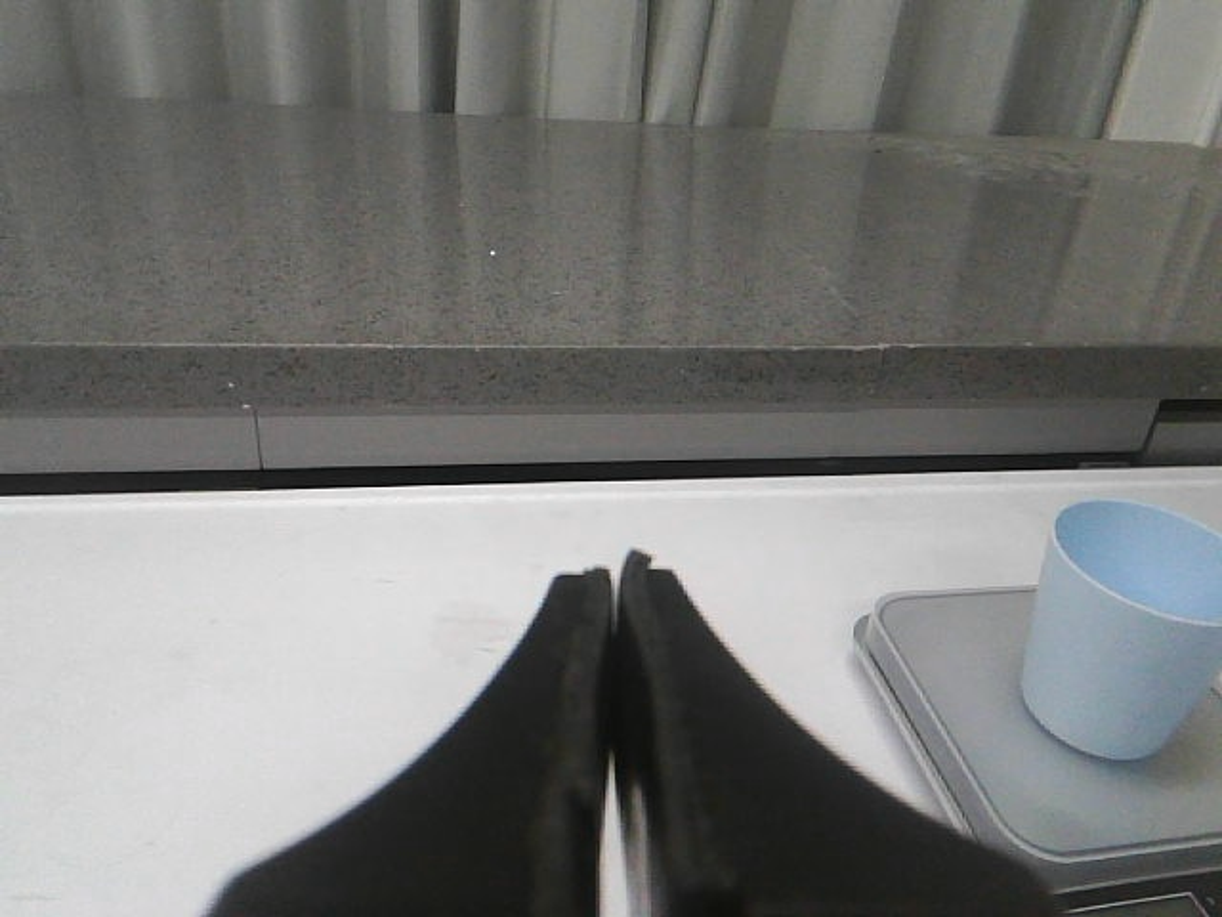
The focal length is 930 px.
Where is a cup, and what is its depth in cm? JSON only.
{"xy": [1121, 660], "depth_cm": 34.5}
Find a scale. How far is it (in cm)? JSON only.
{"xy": [1121, 835], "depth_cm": 34.5}
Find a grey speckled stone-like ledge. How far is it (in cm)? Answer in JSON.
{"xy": [205, 256], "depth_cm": 62.4}
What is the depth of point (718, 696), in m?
0.087
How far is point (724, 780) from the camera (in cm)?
7.2
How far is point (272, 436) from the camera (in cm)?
55.4
